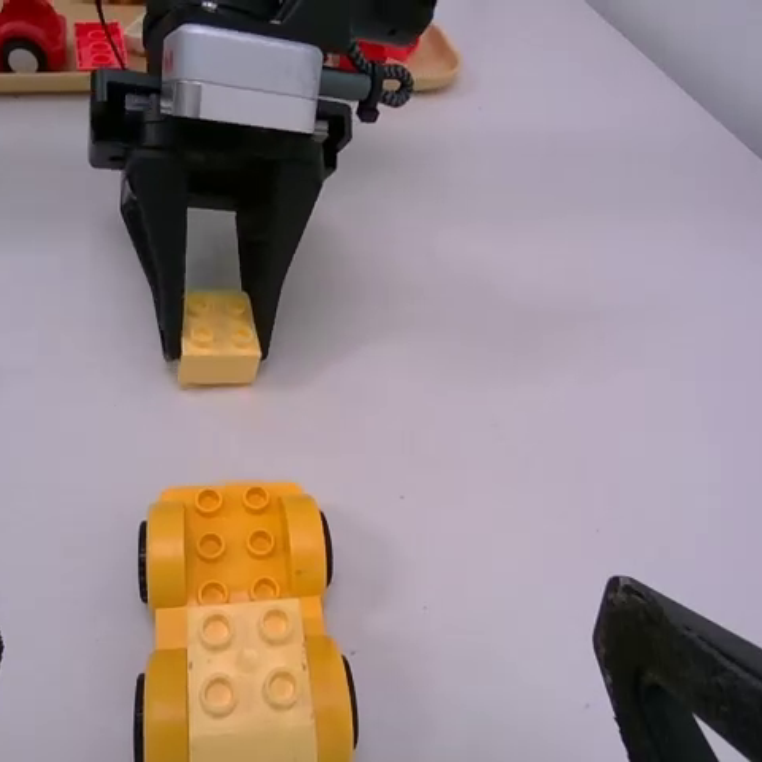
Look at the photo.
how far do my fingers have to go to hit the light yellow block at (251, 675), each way left by 1.1 cm / down by 6.6 cm / forward by 4.3 cm
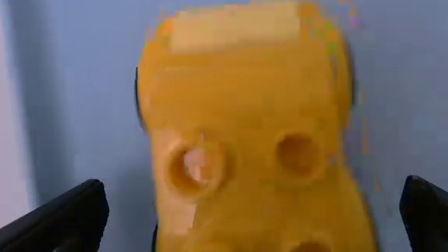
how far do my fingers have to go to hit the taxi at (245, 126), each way left by 0.2 cm / up by 3.7 cm / back by 1.7 cm
